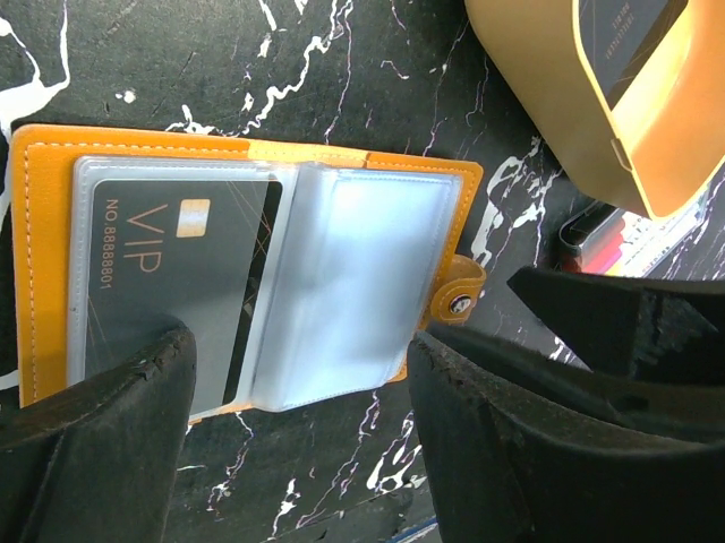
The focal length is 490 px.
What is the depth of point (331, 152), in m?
0.152
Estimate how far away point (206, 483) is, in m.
0.204
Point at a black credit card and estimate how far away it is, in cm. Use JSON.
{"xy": [179, 231], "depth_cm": 13.1}
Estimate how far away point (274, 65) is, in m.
0.132
